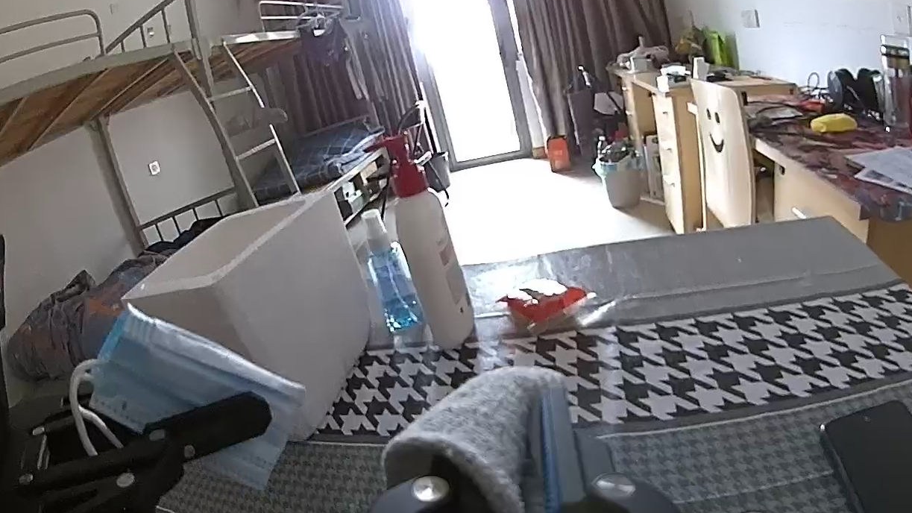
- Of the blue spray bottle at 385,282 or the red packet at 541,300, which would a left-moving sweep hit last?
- the blue spray bottle
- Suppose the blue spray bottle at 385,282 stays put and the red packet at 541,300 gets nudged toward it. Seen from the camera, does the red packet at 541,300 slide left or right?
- left
